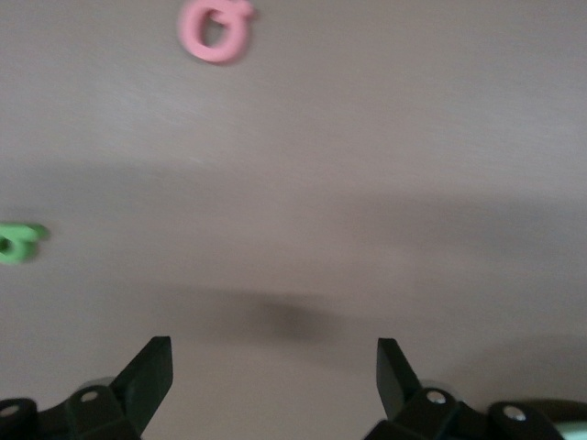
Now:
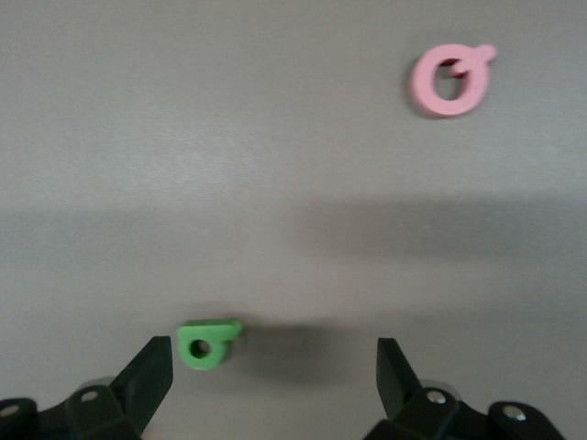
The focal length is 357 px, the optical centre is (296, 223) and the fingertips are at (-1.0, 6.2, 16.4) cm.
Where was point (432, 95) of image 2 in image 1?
[194, 41]
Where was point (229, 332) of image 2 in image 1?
[28, 234]
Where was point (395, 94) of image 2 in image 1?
[171, 37]
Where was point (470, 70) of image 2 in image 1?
[230, 21]
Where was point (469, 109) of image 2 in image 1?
[229, 58]
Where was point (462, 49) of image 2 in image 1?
[222, 1]
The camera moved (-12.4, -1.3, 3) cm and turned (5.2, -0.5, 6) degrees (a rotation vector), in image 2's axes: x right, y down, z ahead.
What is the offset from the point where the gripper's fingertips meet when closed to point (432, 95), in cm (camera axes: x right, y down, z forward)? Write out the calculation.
Same point in image 1: (194, 41)
Lens distortion: small
With the camera's turn undone = (194, 41) rotated by (-5.2, 0.5, -6) degrees = (185, 91)
Disparity in x = 185 − 432 = -247 px
Pixels from centre = 185 − 296 = -111 px
Depth = (focal length × move right − pixels from centre × move ahead) ÷ disparity = (357 × (-12.4) − (-111) × 3) ÷ (-247) = (-4426.8 − (-333)) ÷ (-247) = -4093.8 ÷ (-247) = 16.6 cm
Right of the camera = (x − centre x) × depth ÷ focal length = (432 − 296) × 16.6 ÷ 357 = 6.3 cm
Down from the camera = (y − centre y) × depth ÷ focal length = (95 − 223) × 16.6 ÷ 357 = -6.0 cm
From the fingertips = (right, down, depth) − fingertips = (6.3, -6.0, 16.6) − (-1.0, 6.2, 16.4) = (7.3, -12.2, 0.2) cm
Is that point where the fingertips would close? no
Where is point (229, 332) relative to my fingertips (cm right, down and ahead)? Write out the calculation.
Same point in image 1: (28, 234)
Lens distortion: small
With the camera's turn undone = (28, 234) rotated by (-5.2, 0.5, -6) degrees = (34, 294)
Disparity in x = 34 − 229 = -195 px
Pixels from centre = 34 − 296 = -262 px
Depth = (focal length × move right − pixels from centre × move ahead) ÷ disparity = (357 × (-12.4) − (-262) × 3) ÷ (-195) = (-4426.8 − (-786)) ÷ (-195) = -3640.8 ÷ (-195) = 18.7 cm
Right of the camera = (x − centre x) × depth ÷ focal length = (229 − 296) × 18.7 ÷ 357 = -3.5 cm
Down from the camera = (y − centre y) × depth ÷ focal length = (332 − 223) × 18.7 ÷ 357 = 5.7 cm
From the fingertips = (right, down, depth) − fingertips = (-3.5, 5.7, 18.7) − (-1.0, 6.2, 16.4) = (-2.5, -0.5, 2.3) cm
Is that point where the fingertips would close? no
